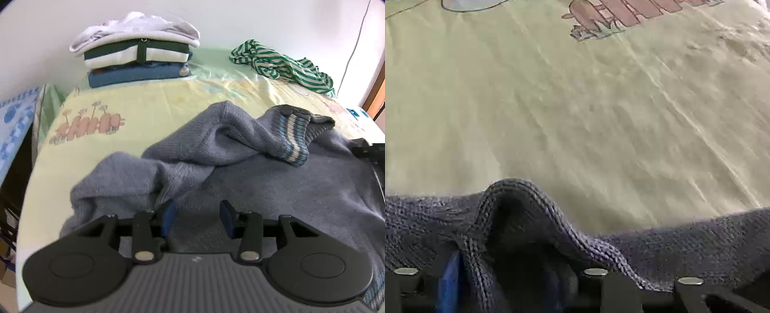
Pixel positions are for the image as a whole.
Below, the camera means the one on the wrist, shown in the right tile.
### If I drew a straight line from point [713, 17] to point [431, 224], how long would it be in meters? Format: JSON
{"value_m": 0.238}

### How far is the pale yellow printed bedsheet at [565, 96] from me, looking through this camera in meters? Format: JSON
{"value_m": 0.243}

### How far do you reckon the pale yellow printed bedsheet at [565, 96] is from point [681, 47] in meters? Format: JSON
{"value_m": 0.084}

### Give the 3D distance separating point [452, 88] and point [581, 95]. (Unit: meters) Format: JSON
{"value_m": 0.082}

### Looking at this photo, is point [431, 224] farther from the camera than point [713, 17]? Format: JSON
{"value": false}

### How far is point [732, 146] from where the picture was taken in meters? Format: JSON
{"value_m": 0.209}

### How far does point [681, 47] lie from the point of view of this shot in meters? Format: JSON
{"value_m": 0.264}

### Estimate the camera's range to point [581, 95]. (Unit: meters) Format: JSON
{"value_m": 0.243}

